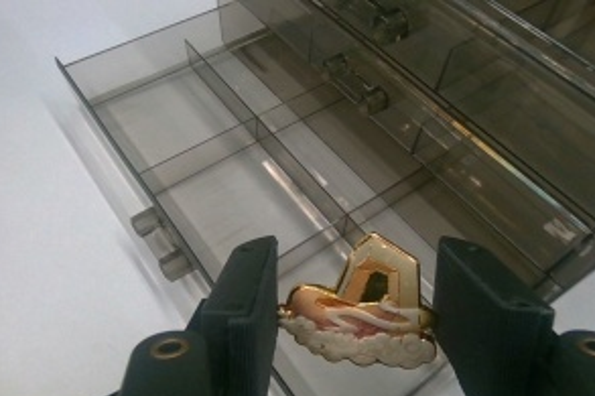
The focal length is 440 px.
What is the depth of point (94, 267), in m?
0.193
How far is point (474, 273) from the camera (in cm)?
7.7
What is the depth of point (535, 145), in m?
0.140
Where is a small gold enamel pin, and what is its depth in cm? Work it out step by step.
Position in the image: (362, 321)
Opposite edges: (320, 354), (419, 283)
Span in pixels = sqrt((419 - 320)^2 + (354 - 283)^2) = 122 px
Actual span ≈ 2.4 cm
Depth = focal length * actual span / span in pixels = 440 * 2.4 / 122 = 8.7 cm
